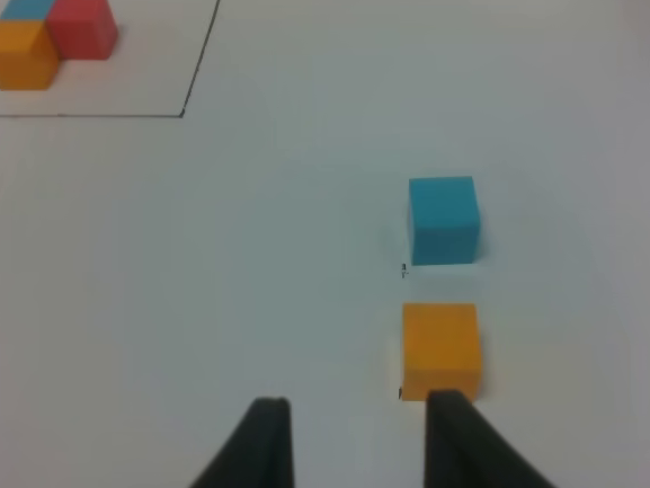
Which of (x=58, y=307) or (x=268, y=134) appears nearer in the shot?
(x=58, y=307)

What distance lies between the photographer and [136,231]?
47.2 cm

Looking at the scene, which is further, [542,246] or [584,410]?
[542,246]

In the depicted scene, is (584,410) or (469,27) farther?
(469,27)

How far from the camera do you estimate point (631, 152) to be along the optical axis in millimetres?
500

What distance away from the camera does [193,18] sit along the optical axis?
0.632 m

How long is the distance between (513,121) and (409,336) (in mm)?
238

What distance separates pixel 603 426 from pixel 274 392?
0.180m

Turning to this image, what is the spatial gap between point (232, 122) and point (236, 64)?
0.073 m

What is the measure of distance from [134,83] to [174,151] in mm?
93

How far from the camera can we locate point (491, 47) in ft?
1.924

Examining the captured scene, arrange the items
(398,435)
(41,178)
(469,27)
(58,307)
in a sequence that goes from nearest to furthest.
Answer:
(398,435)
(58,307)
(41,178)
(469,27)

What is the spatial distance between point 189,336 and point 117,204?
128 mm

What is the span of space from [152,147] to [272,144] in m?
0.091

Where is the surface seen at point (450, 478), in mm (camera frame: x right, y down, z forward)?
(18, 33, 98)

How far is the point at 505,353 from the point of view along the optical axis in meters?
0.400

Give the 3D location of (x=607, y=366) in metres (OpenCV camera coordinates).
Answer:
(0.161, 0.070, 0.392)

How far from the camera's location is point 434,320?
14.55 inches

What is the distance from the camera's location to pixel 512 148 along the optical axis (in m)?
0.508

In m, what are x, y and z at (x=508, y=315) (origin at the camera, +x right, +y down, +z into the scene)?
(0.111, 0.043, 0.416)

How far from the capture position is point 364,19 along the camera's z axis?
621 mm

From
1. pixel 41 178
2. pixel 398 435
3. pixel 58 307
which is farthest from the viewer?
pixel 41 178

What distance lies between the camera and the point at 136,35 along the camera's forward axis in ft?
2.029
